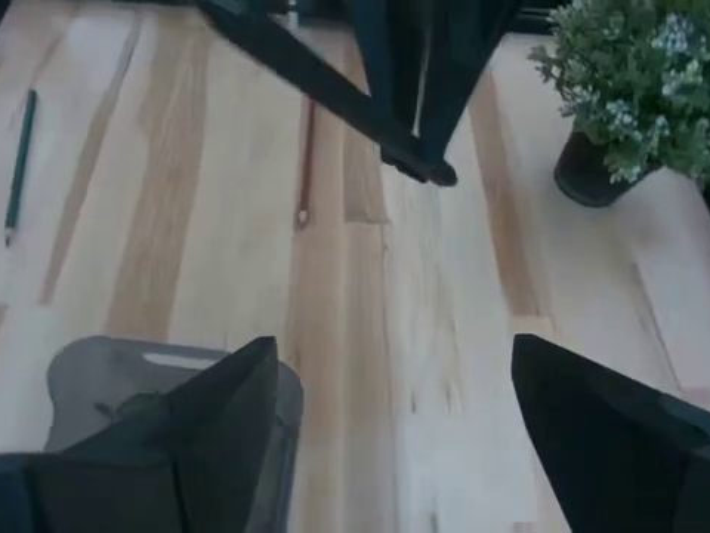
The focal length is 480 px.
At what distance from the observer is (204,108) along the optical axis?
46.8cm

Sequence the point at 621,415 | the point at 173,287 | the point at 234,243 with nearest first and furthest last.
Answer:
the point at 621,415 < the point at 173,287 < the point at 234,243

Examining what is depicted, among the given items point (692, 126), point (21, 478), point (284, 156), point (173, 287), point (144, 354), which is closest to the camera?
point (21, 478)

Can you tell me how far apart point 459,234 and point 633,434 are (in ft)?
1.197

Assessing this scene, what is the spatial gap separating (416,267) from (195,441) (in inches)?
13.72

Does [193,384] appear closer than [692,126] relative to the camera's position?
Yes

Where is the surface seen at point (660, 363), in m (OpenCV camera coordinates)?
(0.243, 0.077, 0.382)

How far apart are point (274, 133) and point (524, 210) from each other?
0.247 meters

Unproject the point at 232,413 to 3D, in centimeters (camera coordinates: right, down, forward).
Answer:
(-2.0, 2.4, 7.6)

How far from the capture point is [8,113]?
1.442ft

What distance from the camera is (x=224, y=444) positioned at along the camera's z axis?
7.3 centimetres

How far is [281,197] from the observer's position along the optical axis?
1.392 ft

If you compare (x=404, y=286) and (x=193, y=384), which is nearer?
(x=193, y=384)

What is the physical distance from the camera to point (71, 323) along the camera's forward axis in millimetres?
349

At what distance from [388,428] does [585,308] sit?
0.196 meters

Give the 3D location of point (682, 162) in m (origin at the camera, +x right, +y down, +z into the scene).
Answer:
(0.226, -0.072, 0.332)

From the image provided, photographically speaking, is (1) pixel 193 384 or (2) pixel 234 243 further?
(2) pixel 234 243

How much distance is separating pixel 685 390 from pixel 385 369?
0.773 feet

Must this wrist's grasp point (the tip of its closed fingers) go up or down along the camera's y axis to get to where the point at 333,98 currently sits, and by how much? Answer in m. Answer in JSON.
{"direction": "up", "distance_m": 0.062}

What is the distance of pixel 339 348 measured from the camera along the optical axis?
36.1 centimetres

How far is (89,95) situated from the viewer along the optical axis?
46.1 cm

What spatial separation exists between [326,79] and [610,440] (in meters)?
0.097

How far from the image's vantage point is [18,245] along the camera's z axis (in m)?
0.375

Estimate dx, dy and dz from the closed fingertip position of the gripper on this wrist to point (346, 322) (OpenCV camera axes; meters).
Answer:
(-0.016, 0.024, 0.263)

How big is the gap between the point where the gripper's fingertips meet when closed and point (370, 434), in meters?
0.244

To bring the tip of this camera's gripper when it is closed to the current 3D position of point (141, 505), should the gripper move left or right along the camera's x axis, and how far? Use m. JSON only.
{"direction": "left", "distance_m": 0.032}

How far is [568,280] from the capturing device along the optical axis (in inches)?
16.24
